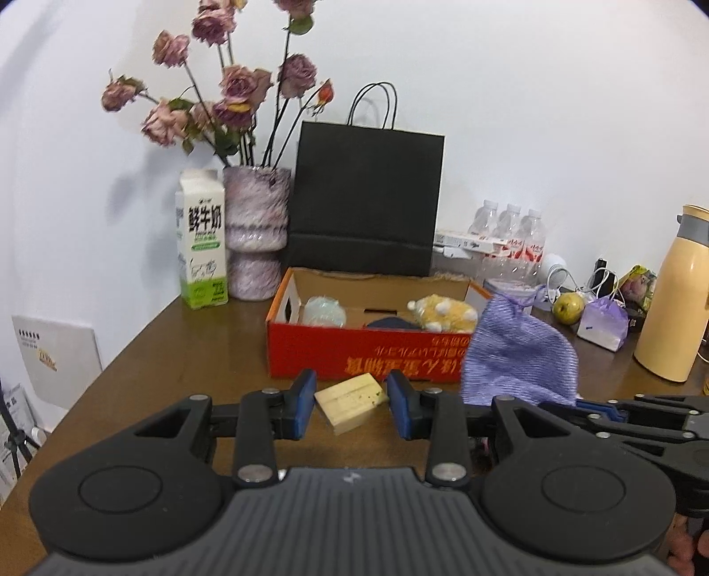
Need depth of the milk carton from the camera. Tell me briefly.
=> 18.7 in or so.
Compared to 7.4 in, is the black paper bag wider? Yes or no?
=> Yes.
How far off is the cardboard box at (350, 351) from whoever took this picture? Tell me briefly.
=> Approximately 14.0 in.
